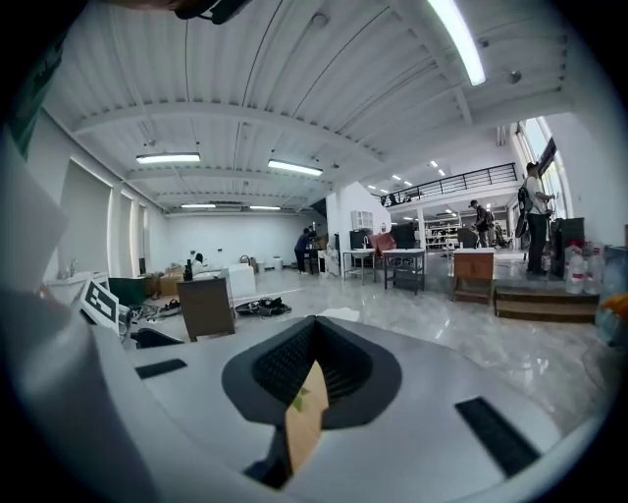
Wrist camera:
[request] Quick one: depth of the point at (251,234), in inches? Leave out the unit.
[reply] 232.9
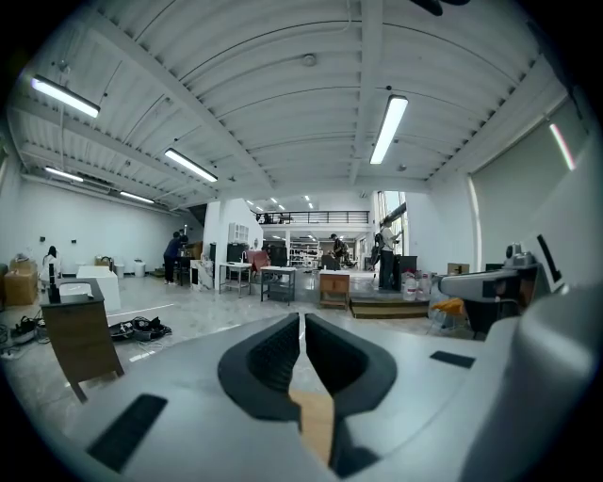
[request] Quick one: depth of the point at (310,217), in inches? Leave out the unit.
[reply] 259.0
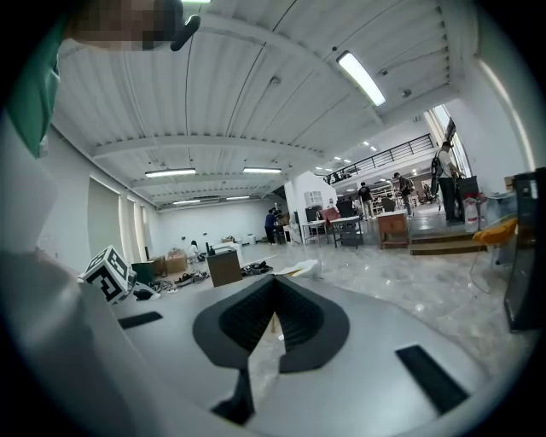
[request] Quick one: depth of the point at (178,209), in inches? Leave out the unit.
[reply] 225.0
